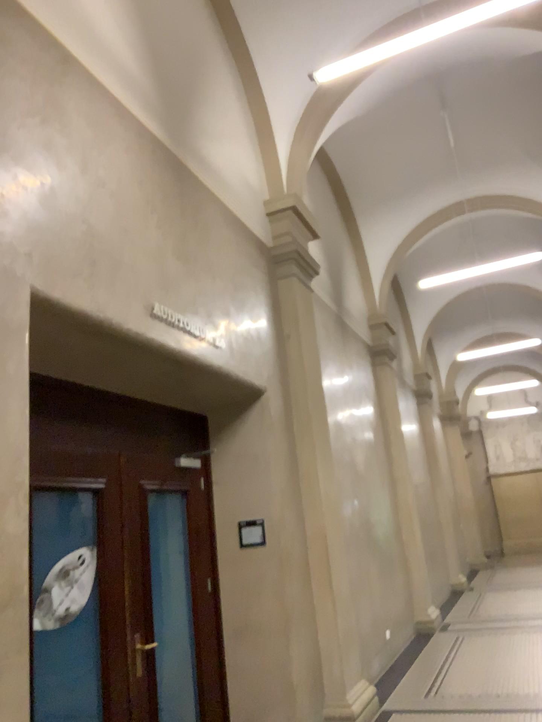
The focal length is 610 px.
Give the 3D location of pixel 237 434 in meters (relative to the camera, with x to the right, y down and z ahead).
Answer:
(-0.29, 0.62, 4.97)

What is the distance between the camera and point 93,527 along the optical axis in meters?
3.52

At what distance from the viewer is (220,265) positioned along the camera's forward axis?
480cm

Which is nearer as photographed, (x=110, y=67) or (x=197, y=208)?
(x=110, y=67)

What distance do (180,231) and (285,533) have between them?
2454mm

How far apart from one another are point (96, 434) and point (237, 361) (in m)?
1.33

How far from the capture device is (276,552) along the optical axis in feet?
15.6

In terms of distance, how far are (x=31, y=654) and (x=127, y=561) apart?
90cm

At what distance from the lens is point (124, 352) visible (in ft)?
11.4

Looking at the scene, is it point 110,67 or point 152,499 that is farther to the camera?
point 152,499

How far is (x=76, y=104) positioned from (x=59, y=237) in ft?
2.83

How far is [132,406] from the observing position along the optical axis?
4148mm

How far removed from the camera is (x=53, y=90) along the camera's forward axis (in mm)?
3100

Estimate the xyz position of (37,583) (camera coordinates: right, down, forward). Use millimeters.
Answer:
(-1178, 1126, 3049)

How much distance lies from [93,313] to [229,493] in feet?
7.46

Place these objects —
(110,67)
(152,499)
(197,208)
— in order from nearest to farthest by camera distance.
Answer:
(110,67) → (152,499) → (197,208)

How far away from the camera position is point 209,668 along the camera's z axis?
428 cm

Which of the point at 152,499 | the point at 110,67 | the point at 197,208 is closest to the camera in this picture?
the point at 110,67

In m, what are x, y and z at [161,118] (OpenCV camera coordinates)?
(-0.78, -1.68, 4.26)

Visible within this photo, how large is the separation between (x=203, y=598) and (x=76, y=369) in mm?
2010

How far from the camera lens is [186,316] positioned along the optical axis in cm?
401

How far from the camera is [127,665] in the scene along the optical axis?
358cm
